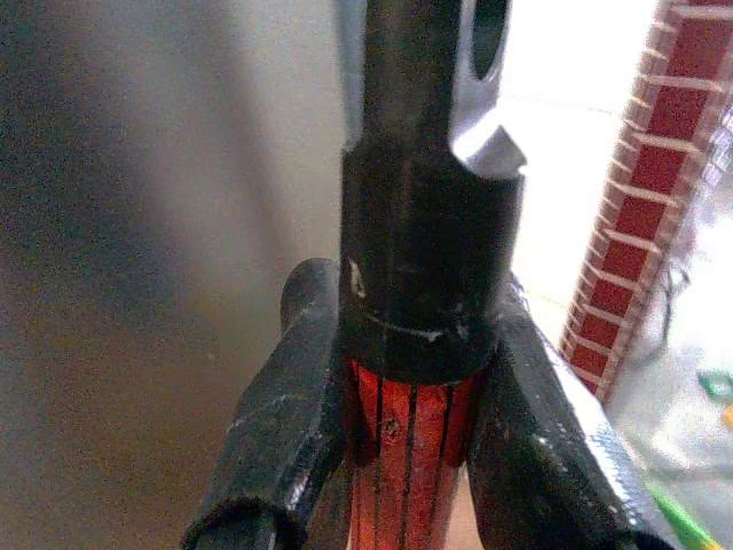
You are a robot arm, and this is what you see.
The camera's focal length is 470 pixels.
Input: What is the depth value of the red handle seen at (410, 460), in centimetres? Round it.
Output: approx. 7 cm
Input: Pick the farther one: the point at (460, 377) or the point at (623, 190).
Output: the point at (623, 190)
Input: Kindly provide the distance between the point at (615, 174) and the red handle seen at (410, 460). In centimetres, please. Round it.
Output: approx. 42 cm
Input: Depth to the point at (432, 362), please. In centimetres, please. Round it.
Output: approx. 6 cm
